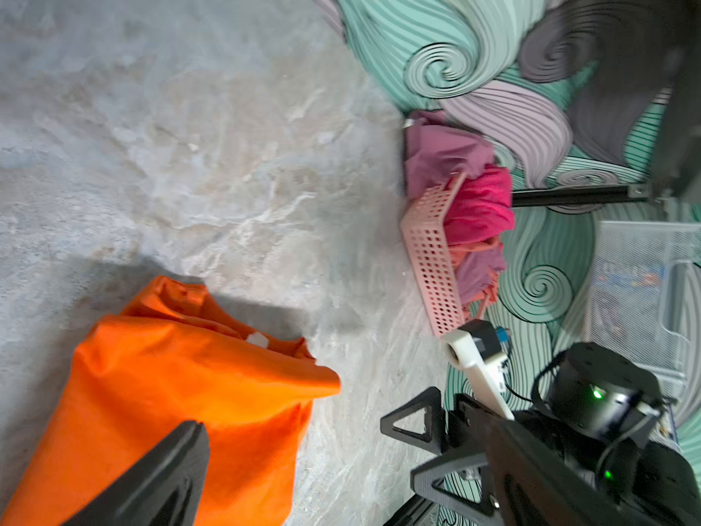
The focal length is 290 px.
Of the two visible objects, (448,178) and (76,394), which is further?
(448,178)

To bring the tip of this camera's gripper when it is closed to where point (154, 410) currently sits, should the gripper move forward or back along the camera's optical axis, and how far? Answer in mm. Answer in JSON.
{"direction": "forward", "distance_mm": 117}

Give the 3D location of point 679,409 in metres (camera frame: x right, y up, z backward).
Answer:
(0.627, -0.260, -0.562)

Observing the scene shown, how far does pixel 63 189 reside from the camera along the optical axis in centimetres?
19.2

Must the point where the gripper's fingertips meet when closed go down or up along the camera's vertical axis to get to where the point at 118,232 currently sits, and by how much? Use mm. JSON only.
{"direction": "up", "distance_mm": 73}

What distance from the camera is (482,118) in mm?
535

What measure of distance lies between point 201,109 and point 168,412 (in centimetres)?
23.2

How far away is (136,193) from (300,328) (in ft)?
0.676

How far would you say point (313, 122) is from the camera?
356 millimetres

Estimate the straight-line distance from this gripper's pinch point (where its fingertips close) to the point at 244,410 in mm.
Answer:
190

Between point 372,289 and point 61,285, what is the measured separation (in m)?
0.354

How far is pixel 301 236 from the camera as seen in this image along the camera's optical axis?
0.349 m

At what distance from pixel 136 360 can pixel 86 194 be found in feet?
0.366

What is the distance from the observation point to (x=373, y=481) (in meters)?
0.495

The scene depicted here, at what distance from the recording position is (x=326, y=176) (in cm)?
37.7

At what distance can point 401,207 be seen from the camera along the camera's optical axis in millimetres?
527

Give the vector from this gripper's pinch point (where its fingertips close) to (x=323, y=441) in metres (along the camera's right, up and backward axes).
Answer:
(-0.035, -0.175, -0.302)

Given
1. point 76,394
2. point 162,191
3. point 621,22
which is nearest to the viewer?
point 76,394

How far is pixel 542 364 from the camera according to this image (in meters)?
0.713

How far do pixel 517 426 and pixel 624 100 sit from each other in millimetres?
608

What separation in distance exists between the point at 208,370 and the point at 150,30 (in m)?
0.245

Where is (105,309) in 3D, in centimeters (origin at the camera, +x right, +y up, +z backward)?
(-17.7, -3.2, -21.1)

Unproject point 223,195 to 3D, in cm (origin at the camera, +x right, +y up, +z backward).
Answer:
(-11.8, 5.9, -27.4)

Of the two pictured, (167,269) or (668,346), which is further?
(668,346)

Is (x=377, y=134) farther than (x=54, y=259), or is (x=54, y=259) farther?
(x=377, y=134)

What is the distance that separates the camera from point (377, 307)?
0.479 metres

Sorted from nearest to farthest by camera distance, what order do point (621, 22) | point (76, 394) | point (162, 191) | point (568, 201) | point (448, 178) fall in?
point (76, 394) < point (162, 191) < point (621, 22) < point (448, 178) < point (568, 201)
